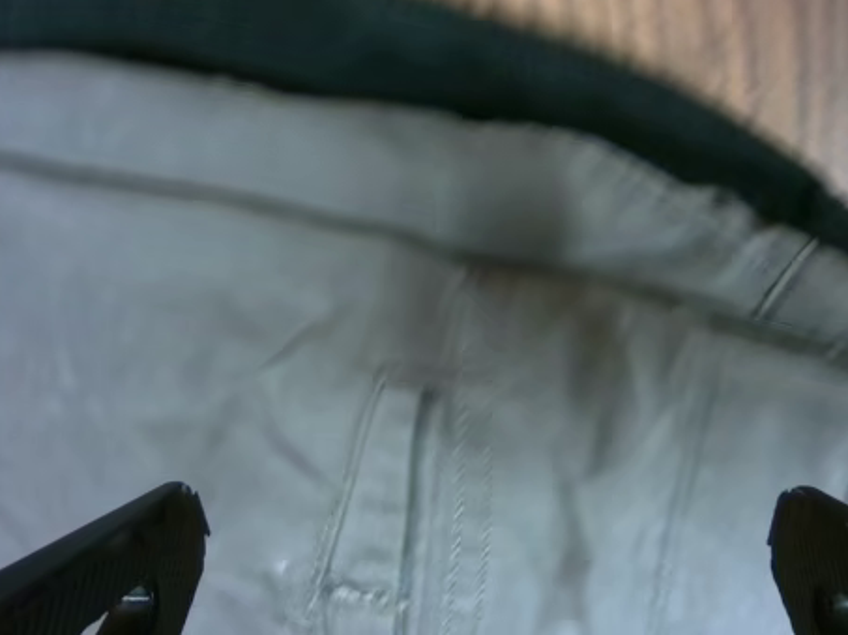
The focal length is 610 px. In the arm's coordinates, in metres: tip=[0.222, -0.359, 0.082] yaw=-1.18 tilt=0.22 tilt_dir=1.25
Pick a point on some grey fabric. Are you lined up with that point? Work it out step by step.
Grey fabric: at (485, 366)
Spot straight below the gripper: (527, 367)
Gap right in the picture ≈ -0.011 m
Gap up in the picture ≈ 0.000 m
Picture right, in the arm's axes = (cos(yaw), sin(yaw)) = (cos(-1.18), sin(-1.18)) = (0.381, -0.925)
Picture up, in the arm's axes = (-sin(yaw), cos(yaw)) = (0.925, 0.381)
Move = gap right · picture right + gap up · picture up = -0.011 · (0.381, -0.925) + 0.000 · (0.925, 0.381) = (-0.004, 0.010) m
Target = tip + move = (0.222, -0.359) + (-0.004, 0.010) = (0.218, -0.349) m
Length of the move = √((-0.004)² + 0.010²) = 0.011 m
Lined up (within 0.02 m)? 0.011 < 0.02, so yes
